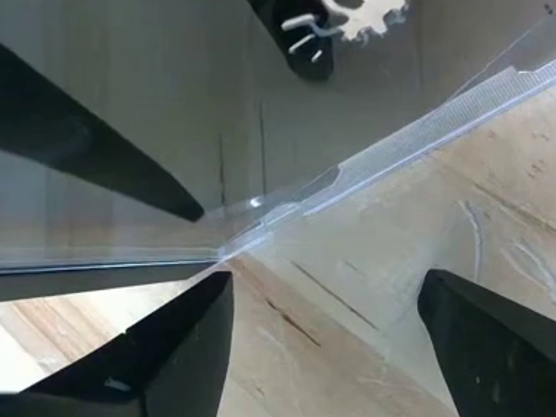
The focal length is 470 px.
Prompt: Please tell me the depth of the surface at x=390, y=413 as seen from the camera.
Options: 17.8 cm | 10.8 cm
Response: 10.8 cm

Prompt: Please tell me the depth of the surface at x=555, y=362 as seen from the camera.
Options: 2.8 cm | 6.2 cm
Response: 6.2 cm

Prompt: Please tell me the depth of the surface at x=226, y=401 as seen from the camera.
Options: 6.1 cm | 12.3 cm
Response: 12.3 cm

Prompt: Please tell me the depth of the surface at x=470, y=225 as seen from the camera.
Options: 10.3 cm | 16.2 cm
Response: 10.3 cm

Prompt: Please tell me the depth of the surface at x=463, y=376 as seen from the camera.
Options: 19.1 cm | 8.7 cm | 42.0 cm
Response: 8.7 cm

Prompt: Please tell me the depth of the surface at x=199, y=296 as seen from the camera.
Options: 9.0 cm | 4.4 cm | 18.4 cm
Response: 9.0 cm

